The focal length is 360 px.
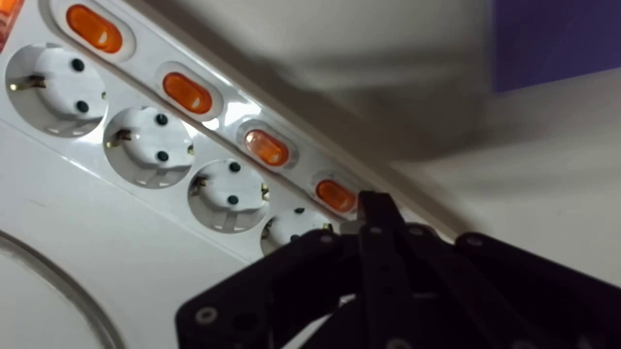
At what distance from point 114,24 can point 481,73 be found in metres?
0.180

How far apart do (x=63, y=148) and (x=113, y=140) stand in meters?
0.020

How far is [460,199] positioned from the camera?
226 millimetres

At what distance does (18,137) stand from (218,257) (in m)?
0.128

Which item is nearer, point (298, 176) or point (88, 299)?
point (298, 176)

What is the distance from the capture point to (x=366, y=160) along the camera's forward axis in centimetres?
21.1

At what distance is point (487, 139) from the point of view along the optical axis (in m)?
0.211

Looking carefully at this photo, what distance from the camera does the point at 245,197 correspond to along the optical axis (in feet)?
0.627

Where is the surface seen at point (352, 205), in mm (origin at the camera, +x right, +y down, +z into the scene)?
(20, 15, 180)

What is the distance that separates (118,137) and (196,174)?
0.132 ft

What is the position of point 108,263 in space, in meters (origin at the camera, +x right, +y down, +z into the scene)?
(-0.129, 0.056, 0.226)

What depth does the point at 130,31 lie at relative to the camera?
0.144 metres

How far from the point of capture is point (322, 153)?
170 mm

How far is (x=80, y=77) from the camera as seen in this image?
162 millimetres

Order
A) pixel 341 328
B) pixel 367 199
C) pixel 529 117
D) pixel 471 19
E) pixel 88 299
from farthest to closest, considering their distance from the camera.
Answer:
pixel 88 299 → pixel 529 117 → pixel 471 19 → pixel 367 199 → pixel 341 328

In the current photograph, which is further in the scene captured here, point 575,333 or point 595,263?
point 595,263

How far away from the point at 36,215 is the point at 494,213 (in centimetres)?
28.1

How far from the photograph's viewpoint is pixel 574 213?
0.235 metres

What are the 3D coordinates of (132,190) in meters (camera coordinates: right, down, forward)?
(-0.084, 0.007, 0.167)

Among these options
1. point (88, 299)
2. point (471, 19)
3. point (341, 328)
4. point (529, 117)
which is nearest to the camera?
point (341, 328)

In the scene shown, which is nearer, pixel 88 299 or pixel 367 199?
pixel 367 199

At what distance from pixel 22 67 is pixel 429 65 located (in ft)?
0.628

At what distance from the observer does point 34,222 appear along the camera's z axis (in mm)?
212
